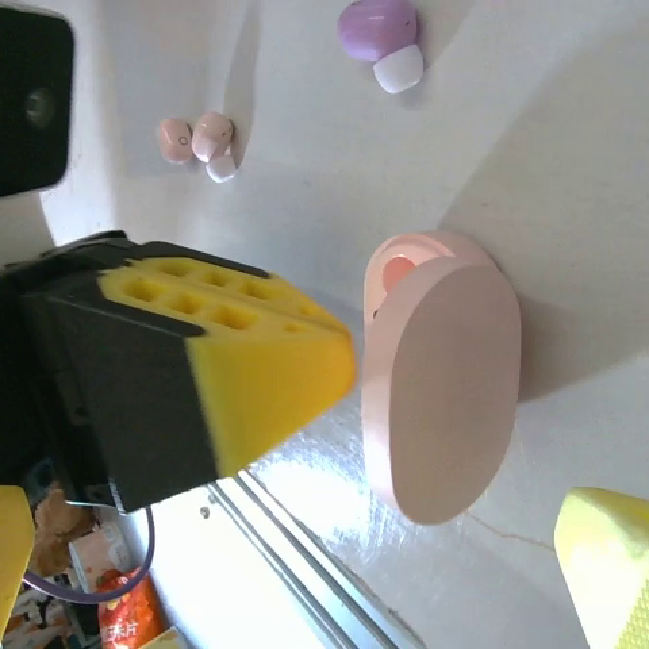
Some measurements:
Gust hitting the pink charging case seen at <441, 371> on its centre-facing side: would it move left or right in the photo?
Right
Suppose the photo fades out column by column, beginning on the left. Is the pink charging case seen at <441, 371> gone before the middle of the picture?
No
